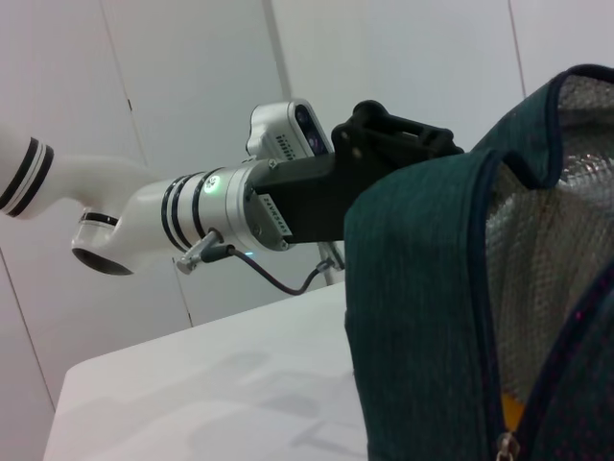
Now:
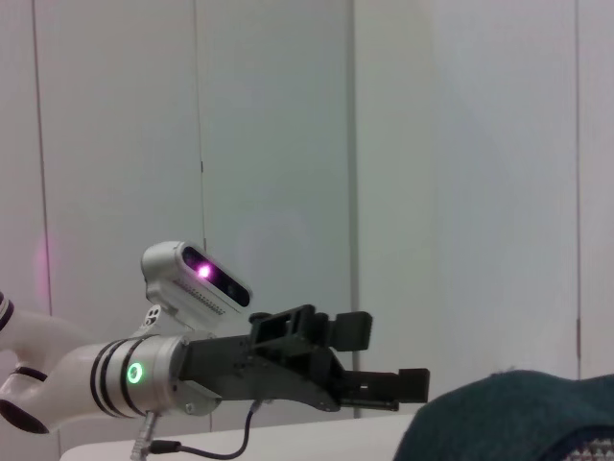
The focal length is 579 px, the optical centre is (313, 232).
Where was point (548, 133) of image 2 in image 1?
out of view
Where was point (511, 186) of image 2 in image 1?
[443, 19]
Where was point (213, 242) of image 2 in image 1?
[158, 167]
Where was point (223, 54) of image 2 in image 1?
out of view
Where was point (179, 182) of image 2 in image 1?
[108, 113]
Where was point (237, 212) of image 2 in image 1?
[175, 132]
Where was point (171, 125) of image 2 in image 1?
[83, 53]
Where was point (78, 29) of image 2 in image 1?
out of view
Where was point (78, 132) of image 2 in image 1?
out of view
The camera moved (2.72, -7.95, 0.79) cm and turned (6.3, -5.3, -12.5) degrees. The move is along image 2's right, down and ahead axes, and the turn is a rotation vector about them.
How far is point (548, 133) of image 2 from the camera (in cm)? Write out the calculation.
In image 1: out of view, so can't triangulate
Estimated depth ≈ 65.0 cm
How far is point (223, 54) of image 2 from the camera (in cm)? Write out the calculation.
In image 1: out of view, so can't triangulate
Estimated depth ≈ 126.9 cm
